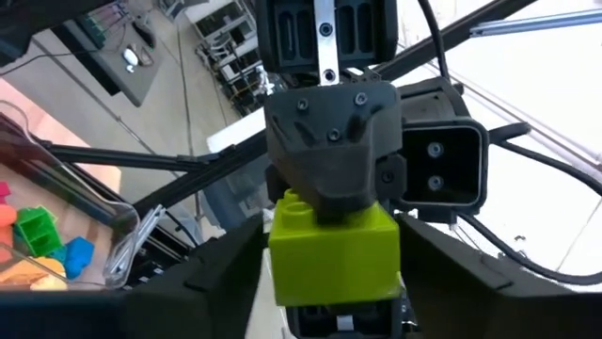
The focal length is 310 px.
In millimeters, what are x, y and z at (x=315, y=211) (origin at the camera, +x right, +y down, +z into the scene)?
(3, 10, 77)

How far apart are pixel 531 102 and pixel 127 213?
3.01m

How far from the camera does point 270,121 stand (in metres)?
0.13

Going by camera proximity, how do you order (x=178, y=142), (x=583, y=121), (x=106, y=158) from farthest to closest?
(x=178, y=142), (x=583, y=121), (x=106, y=158)

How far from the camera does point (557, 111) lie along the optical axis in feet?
7.67

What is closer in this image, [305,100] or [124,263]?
[305,100]

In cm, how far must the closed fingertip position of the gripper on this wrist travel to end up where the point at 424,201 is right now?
8.5

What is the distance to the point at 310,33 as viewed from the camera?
0.476ft

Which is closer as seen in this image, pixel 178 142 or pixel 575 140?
pixel 575 140

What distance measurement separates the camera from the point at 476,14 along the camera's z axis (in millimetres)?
582

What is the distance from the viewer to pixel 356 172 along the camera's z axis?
8.6 cm

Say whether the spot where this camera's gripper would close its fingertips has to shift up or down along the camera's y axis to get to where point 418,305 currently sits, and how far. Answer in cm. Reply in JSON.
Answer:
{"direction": "down", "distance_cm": 2.0}

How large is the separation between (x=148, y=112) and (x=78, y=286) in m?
3.00

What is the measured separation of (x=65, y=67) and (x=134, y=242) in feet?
7.57

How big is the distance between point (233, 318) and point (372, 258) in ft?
0.12

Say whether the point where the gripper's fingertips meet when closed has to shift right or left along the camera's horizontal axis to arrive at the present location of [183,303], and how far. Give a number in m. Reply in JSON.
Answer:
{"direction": "left", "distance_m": 0.030}

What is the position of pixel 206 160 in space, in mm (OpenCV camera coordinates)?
(-186, -23, 585)

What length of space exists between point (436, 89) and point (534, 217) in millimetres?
3584

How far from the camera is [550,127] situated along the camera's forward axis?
2.34 metres

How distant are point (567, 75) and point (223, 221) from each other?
2833 mm

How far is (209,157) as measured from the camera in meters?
0.59

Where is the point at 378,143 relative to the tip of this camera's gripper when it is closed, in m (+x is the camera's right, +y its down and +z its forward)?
(0.021, -0.031, 0.017)

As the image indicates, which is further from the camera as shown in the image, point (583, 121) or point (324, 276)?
point (583, 121)

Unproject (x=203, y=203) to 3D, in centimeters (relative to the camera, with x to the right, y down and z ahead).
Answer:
(-81.5, 25.7, 248.5)

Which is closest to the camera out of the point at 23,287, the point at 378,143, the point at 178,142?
the point at 378,143

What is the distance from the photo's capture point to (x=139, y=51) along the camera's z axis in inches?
41.65

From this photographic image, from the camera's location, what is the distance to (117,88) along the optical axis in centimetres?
83.9
